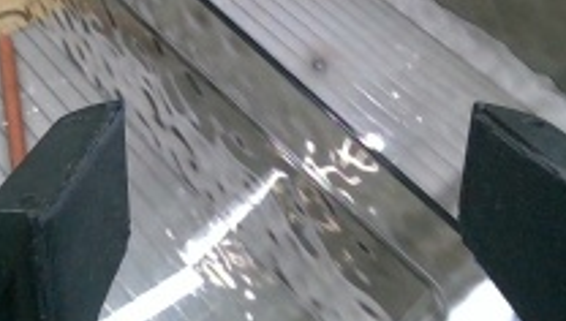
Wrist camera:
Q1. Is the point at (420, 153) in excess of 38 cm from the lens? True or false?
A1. false

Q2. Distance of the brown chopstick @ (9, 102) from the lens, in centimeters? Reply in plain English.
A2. The distance from the camera to the brown chopstick @ (9, 102) is 26.9 cm.

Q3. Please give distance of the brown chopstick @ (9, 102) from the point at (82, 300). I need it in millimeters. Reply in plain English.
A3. Between the brown chopstick @ (9, 102) and the point at (82, 300), the distance is 218 mm.

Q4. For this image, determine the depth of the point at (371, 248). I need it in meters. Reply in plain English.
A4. In camera coordinates, the point at (371, 248) has a depth of 0.185 m.

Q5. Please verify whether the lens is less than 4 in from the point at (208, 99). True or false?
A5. false

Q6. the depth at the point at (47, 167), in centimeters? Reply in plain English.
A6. The distance between the lens and the point at (47, 167) is 7.7 cm.

